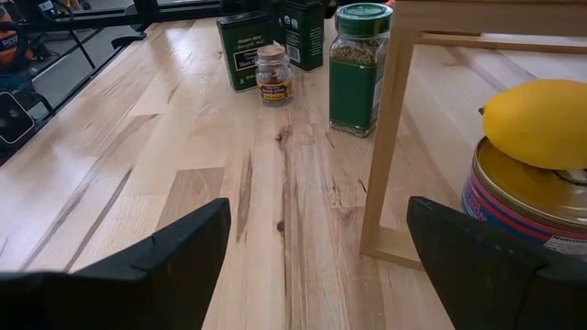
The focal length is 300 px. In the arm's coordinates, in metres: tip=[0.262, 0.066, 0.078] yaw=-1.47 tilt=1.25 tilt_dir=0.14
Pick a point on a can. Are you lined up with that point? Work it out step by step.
Can: pixel (525, 197)
Where the gripper would land if lowered straight down: (325, 320)
Gap right in the picture ≈ 0.116 m
Gap up in the picture ≈ 0.045 m
Picture right, in the arm's axes = (cos(yaw), sin(yaw)) = (cos(-1.47), sin(-1.47)) = (0.101, -0.995)
Picture up, in the arm's axes = (-sin(yaw), cos(yaw)) = (0.995, 0.101)
Move = gap right · picture right + gap up · picture up = 0.116 · (0.101, -0.995) + 0.045 · (0.995, 0.101) = (0.056, -0.111) m
Target = tip + move = (0.262, 0.066) + (0.056, -0.111) = (0.318, -0.045) m
Length of the move = √(0.056² + (-0.111)²) = 0.124 m
Lined up (within 0.02 m)? 0.124 ≥ 0.02, so no
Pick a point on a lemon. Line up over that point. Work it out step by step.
Lemon: pixel (535, 115)
Where the gripper would land if lowered straight down: (325, 320)
Gap right in the picture ≈ 0.124 m
Gap up in the picture ≈ 0.072 m
Picture right, in the arm's axes = (cos(yaw), sin(yaw)) = (cos(-1.47), sin(-1.47)) = (0.101, -0.995)
Picture up, in the arm's axes = (-sin(yaw), cos(yaw)) = (0.995, 0.101)
Move = gap right · picture right + gap up · picture up = 0.124 · (0.101, -0.995) + 0.072 · (0.995, 0.101) = (0.084, -0.116) m
Target = tip + move = (0.262, 0.066) + (0.084, -0.116) = (0.346, -0.050) m
Length of the move = √(0.084² + (-0.116)²) = 0.143 m
Lined up to begin with (within 0.02 m)? 0.143 ≥ 0.02, so no
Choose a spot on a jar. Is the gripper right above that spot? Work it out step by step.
Jar: pixel (273, 70)
Where the gripper would land if lowered straight down: (325, 320)
Gap right in the picture ≈ -0.034 m
Gap up in the picture ≈ 0.235 m
Picture right, in the arm's axes = (cos(yaw), sin(yaw)) = (cos(-1.47), sin(-1.47)) = (0.101, -0.995)
Picture up, in the arm's axes = (-sin(yaw), cos(yaw)) = (0.995, 0.101)
Move = gap right · picture right + gap up · picture up = -0.034 · (0.101, -0.995) + 0.235 · (0.995, 0.101) = (0.230, 0.058) m
Target = tip + move = (0.262, 0.066) + (0.230, 0.058) = (0.492, 0.124) m
Length of the move = √(0.230² + 0.058²) = 0.237 m
Lined up (within 0.02 m)? 0.237 ≥ 0.02, so no
